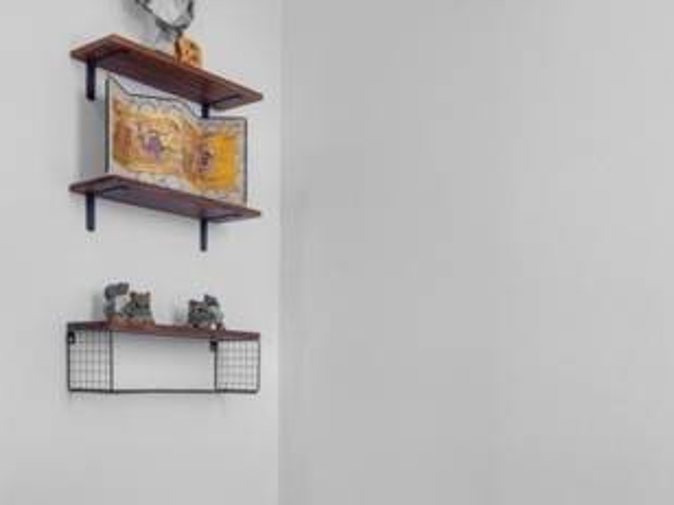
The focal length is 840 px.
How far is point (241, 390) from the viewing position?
2.33 metres

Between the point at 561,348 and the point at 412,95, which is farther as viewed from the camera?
the point at 412,95

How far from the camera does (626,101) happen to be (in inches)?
76.3

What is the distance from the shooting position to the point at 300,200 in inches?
98.9

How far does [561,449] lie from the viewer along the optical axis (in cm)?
192

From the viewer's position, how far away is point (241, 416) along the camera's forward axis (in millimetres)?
2355

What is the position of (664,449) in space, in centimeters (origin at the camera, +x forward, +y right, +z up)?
(177, 71, -43)

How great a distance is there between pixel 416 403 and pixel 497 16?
991 millimetres

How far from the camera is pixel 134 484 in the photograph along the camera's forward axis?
6.70 feet

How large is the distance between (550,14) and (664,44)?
30cm

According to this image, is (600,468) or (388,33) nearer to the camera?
(600,468)

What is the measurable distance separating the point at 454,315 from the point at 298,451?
0.64 m

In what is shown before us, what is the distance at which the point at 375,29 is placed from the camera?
7.90ft

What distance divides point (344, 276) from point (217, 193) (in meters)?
0.42

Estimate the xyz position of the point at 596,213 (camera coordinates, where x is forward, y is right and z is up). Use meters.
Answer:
(1.95, 0.60, 0.08)

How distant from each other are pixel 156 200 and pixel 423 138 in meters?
0.71

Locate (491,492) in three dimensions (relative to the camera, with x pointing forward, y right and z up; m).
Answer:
(2.02, 0.38, -0.60)

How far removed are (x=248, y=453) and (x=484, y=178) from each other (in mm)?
1003

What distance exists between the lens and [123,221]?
2.12 metres

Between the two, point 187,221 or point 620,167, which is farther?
point 187,221

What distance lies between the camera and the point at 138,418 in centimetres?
209
